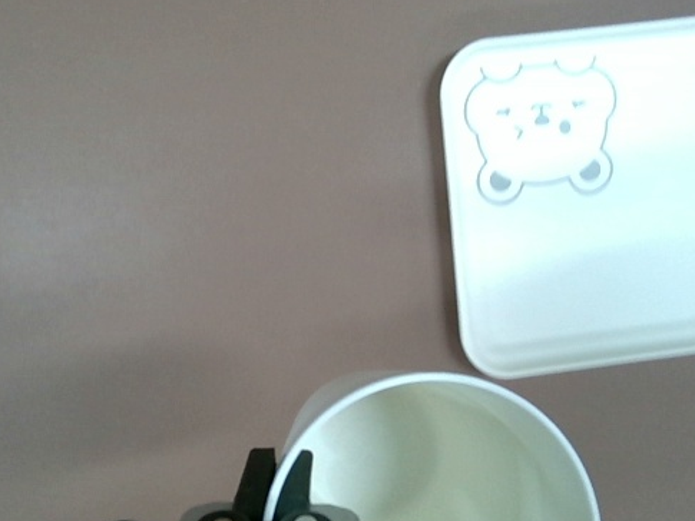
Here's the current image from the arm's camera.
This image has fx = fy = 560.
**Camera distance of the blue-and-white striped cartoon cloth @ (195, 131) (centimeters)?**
no blue-and-white striped cartoon cloth in this image

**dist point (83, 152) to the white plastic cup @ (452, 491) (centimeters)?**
about 30.0 cm

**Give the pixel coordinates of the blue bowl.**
not in this picture

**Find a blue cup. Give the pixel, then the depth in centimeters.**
blue cup not found

